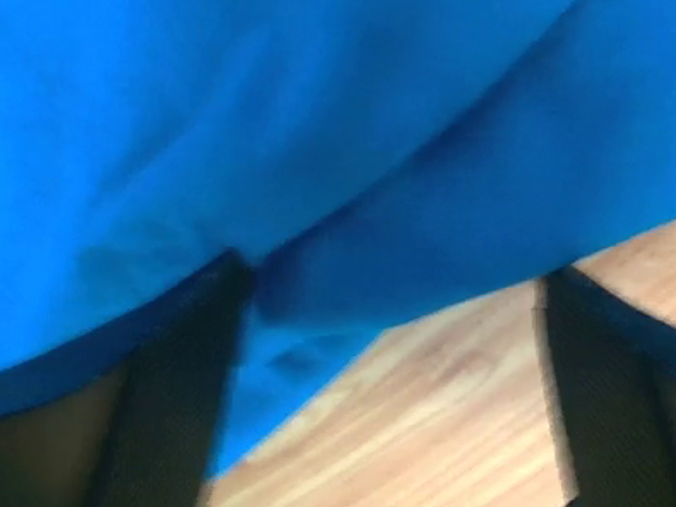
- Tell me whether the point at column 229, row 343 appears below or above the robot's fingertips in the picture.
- below
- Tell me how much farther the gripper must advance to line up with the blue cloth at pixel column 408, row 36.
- ~1.7cm
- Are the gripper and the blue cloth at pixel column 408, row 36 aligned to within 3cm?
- no
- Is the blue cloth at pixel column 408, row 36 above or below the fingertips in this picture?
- above
